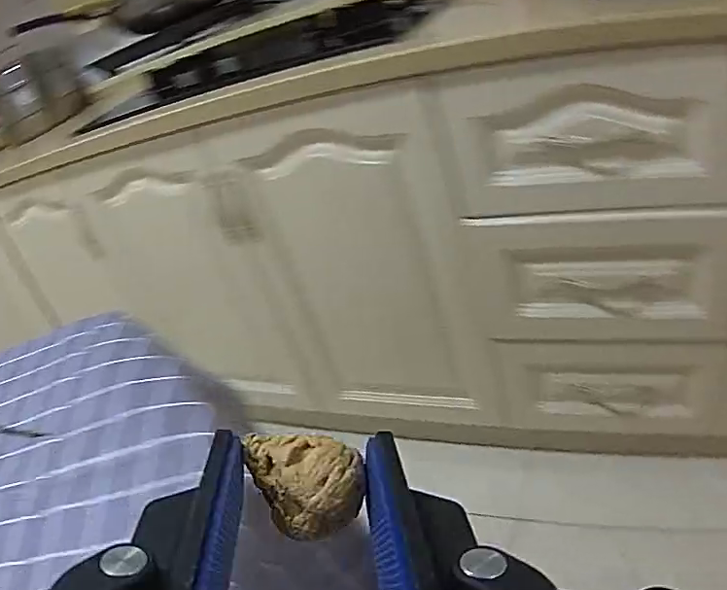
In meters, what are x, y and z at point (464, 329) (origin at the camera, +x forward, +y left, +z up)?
(1.005, -0.170, -0.057)

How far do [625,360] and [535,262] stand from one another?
232 millimetres

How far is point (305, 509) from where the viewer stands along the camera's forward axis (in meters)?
0.120

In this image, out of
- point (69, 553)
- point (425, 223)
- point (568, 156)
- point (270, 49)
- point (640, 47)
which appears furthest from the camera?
point (270, 49)

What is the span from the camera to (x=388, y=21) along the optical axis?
991mm

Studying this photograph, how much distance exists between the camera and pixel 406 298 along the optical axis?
1.012m

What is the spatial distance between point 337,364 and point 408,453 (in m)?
0.253

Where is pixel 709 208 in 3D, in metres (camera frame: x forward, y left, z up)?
(0.702, -0.466, 0.115)

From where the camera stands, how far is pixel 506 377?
1036 millimetres

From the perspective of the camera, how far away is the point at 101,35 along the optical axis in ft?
5.123

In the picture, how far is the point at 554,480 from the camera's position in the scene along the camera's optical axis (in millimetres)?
1068

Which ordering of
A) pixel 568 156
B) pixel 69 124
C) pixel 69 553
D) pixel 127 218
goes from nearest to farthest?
pixel 69 553 < pixel 568 156 < pixel 127 218 < pixel 69 124

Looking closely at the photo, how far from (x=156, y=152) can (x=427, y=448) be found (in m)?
0.803

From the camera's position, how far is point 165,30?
3.409 ft

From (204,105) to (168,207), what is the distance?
0.850 ft

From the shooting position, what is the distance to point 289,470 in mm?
123

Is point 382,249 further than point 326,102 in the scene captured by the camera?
Yes

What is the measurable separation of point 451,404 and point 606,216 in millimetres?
505

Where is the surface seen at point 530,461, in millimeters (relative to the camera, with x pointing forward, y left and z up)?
(1124, -334, -325)

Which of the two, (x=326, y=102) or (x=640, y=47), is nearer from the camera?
(x=640, y=47)

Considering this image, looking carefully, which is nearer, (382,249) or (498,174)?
(498,174)

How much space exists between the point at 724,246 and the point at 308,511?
2.631 feet

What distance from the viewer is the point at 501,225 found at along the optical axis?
85.4cm
